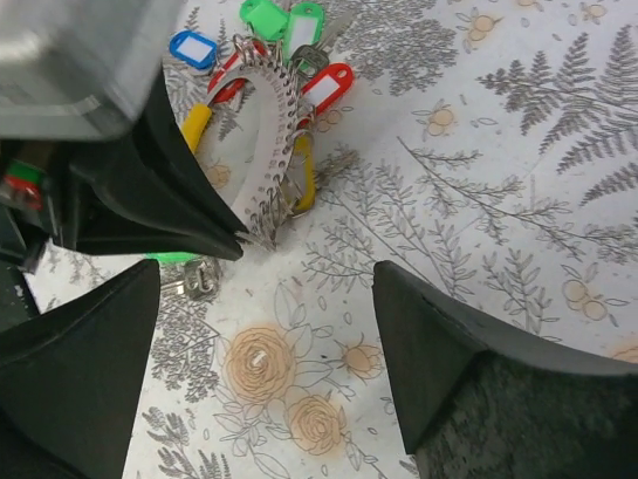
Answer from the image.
Q: Of the two sideways gaps around the blue tag seen at 191,48, is the gap to the left border the larger one?
A: no
Q: Turning the image 90 degrees clockwise, in which half would the blue tag seen at 191,48 land, top or bottom?
A: top
